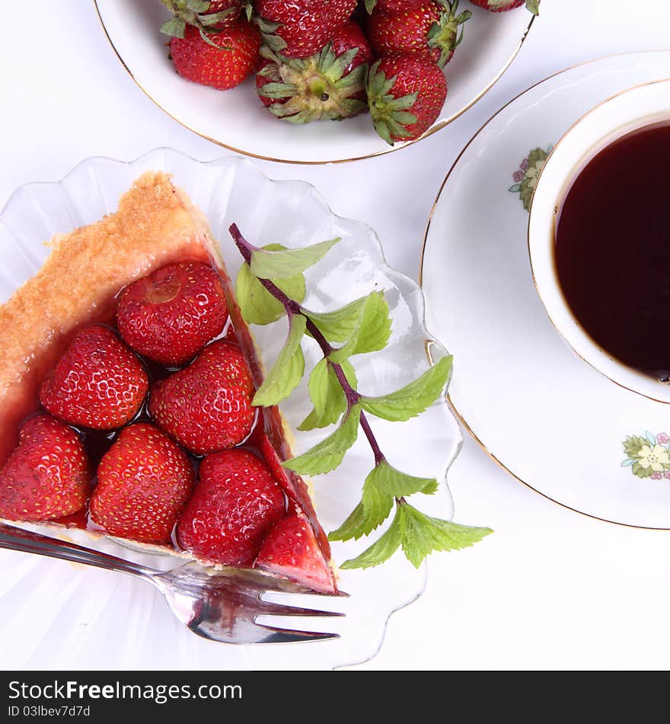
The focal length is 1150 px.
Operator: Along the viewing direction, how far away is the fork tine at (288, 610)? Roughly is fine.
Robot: 35 centimeters
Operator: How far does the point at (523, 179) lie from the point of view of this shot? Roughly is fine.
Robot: 36 centimeters
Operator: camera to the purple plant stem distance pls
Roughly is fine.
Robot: 32 centimeters
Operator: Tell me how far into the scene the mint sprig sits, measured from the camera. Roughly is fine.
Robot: 32 centimeters
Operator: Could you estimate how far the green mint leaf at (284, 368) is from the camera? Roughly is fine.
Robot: 31 centimeters
